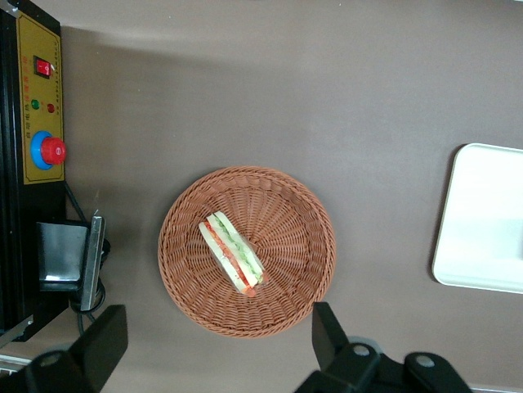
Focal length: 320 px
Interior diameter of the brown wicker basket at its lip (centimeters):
27
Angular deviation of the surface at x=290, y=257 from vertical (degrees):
88
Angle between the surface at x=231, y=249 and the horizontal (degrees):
50
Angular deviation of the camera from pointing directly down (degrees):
7
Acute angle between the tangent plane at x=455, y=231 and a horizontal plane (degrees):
1
